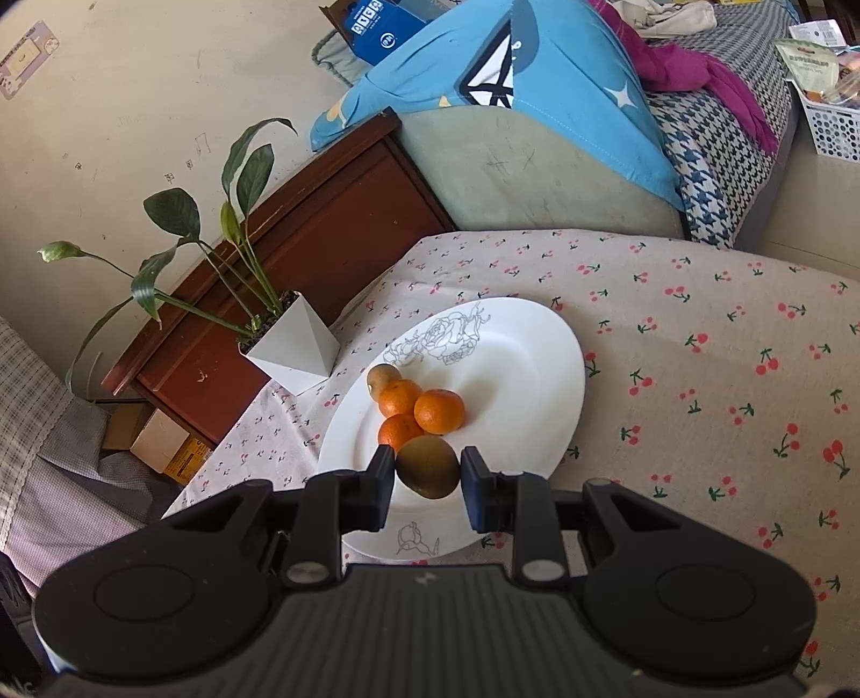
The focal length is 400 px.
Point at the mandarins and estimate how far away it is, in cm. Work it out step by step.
Location: (438, 411)
Edge pixels: (413, 412), (465, 412)
Size in pixels = 465 - 413 = 52 px
Real size ≈ 3.2 cm
Distance from the camera = focal length × real size / size in pixels = 400 × 3.2 / 52 = 24.6 cm
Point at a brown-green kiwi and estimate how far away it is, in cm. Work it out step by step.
Location: (429, 466)
Edge pixels: (408, 487), (450, 445)
Size in pixels = √((450 - 408)² + (487 - 445)²) = 59 px
Real size ≈ 2.1 cm
Distance from the camera = focal length × real size / size in pixels = 400 × 2.1 / 59 = 14.2 cm
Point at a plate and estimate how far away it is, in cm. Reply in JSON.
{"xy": [527, 370], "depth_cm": 24.5}
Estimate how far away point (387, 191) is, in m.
0.48
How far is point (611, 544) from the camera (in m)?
0.06
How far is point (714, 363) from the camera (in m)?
0.17
